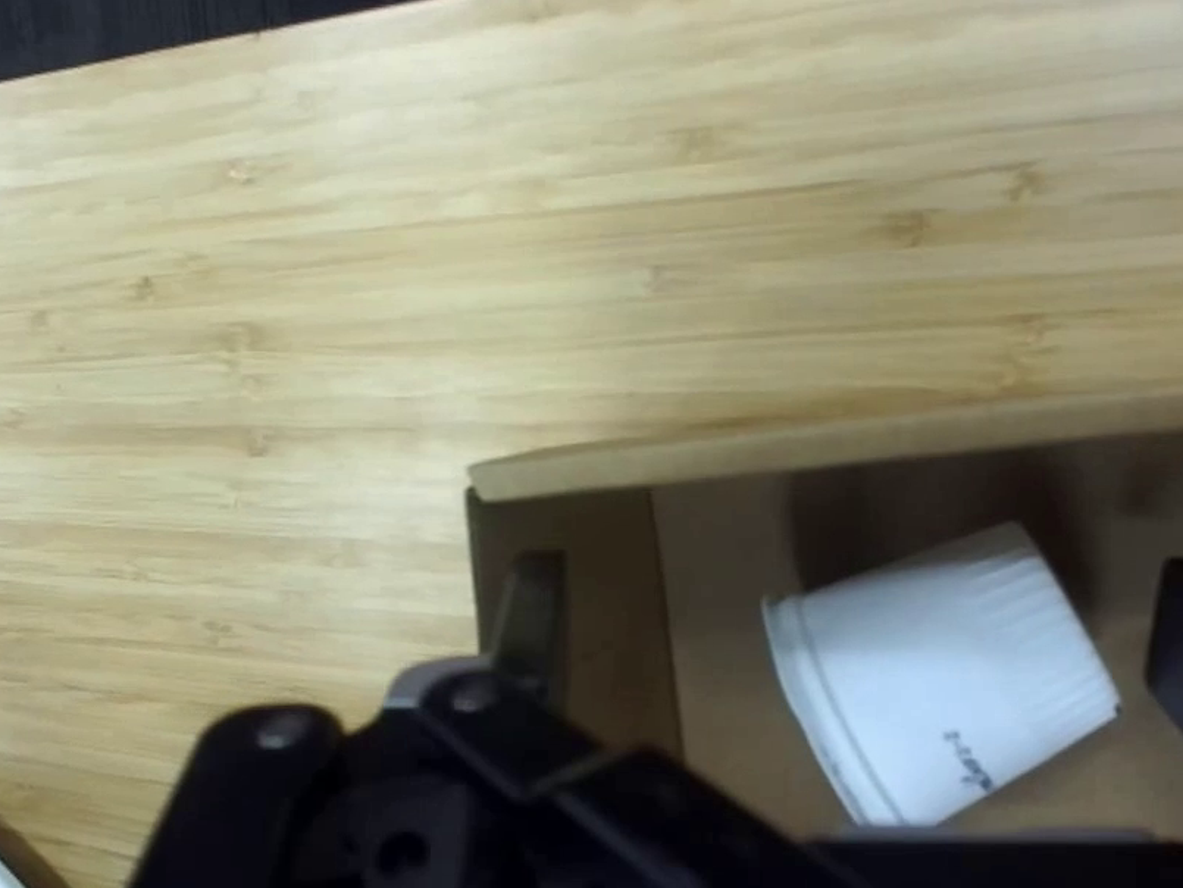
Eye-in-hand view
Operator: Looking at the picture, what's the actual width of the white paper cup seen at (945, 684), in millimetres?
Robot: approx. 47 millimetres
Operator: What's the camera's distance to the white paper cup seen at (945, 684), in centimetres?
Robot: approx. 16.9 centimetres
